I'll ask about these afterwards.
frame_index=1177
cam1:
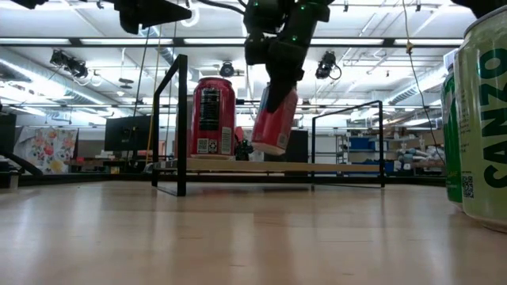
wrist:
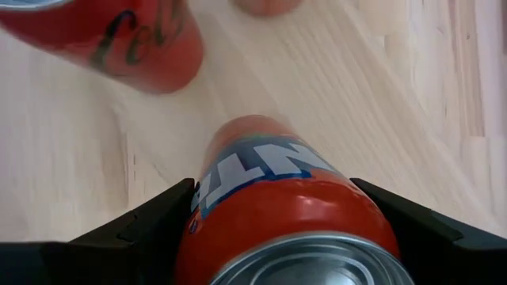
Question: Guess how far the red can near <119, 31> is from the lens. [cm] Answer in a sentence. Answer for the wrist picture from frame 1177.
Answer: The image puts the red can near <119, 31> at a depth of 8.5 centimeters.

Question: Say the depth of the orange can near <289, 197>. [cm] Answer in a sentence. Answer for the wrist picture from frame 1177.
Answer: The orange can near <289, 197> lies at roughly 5.9 centimeters from the camera.

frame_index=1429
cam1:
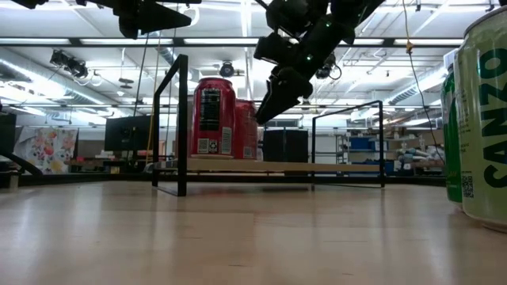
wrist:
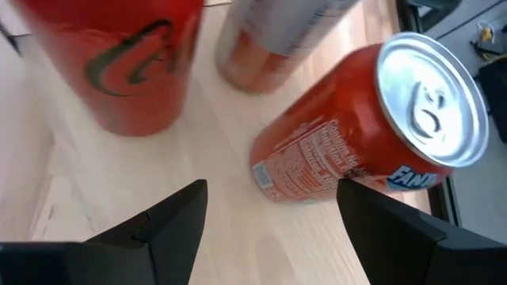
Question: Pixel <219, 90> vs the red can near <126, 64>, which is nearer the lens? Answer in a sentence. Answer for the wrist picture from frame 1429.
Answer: In the depth comparison of pixel <219, 90> and the red can near <126, 64>, the closer one is the red can near <126, 64>.

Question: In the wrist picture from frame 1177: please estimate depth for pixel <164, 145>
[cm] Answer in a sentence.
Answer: Seen from the camera, pixel <164, 145> lies at a depth of 19.1 centimeters.

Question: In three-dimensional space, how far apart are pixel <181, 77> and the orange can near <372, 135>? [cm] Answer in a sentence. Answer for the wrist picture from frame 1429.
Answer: The actual distance between pixel <181, 77> and the orange can near <372, 135> is close to 8.9 centimeters.

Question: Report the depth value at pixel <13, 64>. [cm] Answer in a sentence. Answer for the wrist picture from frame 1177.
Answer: From the look of it, pixel <13, 64> is 23.0 centimeters from the camera.

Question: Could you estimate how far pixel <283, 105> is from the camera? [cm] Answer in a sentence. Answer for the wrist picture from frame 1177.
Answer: The distance from the camera to pixel <283, 105> is 19.2 centimeters.

